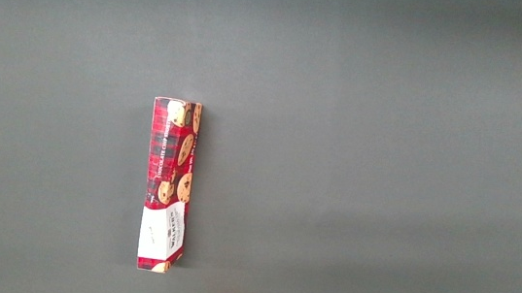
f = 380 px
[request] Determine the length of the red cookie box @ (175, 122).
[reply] It comes to about 0.225 metres.
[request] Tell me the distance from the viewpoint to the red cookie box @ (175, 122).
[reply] The red cookie box @ (175, 122) sits about 0.463 metres away.
